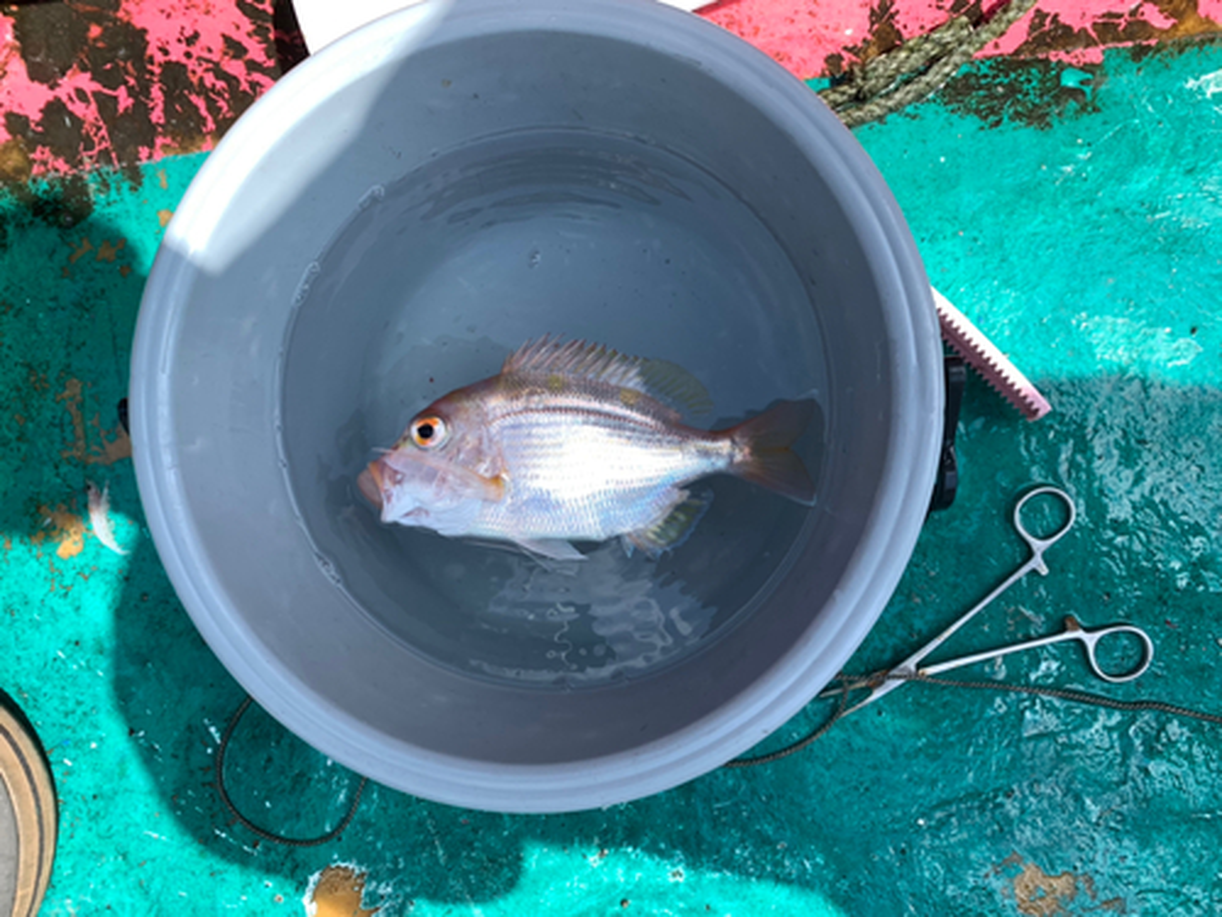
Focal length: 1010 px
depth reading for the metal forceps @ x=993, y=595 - 40.4 cm.
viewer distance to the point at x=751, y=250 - 38.2 cm.
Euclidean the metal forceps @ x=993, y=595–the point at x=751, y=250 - 16.7 cm.
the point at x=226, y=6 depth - 42.4 cm.
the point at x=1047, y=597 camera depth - 41.0 cm.
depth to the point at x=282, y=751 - 42.1 cm.
